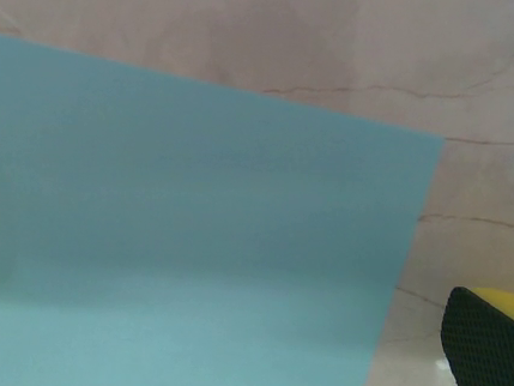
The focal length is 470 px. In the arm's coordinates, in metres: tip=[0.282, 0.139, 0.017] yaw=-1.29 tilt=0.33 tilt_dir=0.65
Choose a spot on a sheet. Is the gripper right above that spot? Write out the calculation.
Sheet: pixel (129, 243)
Where the gripper would land: (218, 291)
Gap right in the picture ≈ -0.020 m
Gap up in the picture ≈ 0.010 m
Picture right, in the arm's axes = (cos(yaw), sin(yaw)) = (cos(-1.29), sin(-1.29)) = (0.277, -0.961)
Picture up, in the arm's axes = (-sin(yaw), cos(yaw)) = (0.961, 0.277)
Move = gap right * picture right + gap up * picture up = -0.020 * (0.277, -0.961) + 0.010 * (0.961, 0.277) = (0.004, 0.022) m
Goal = tip + move = (0.282, 0.139) + (0.004, 0.022) = (0.286, 0.161) m
Distance to move = sqrt(0.004^2 + 0.022^2) = 0.022 m
Lined up (within 0.02 m)? 0.022 >= 0.02, so no
